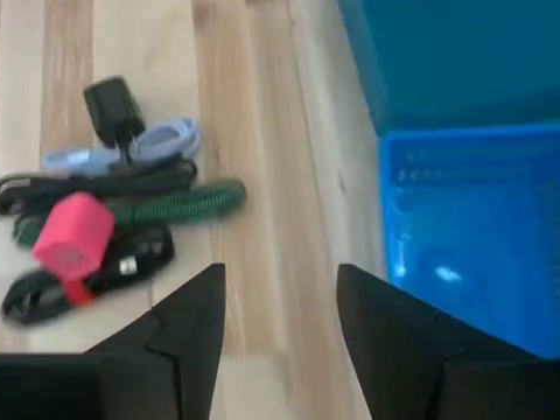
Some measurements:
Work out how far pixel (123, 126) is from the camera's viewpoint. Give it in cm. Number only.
25.4
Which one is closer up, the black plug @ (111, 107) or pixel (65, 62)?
black plug @ (111, 107)
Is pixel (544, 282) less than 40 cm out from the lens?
yes
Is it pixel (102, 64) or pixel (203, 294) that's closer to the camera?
pixel (203, 294)
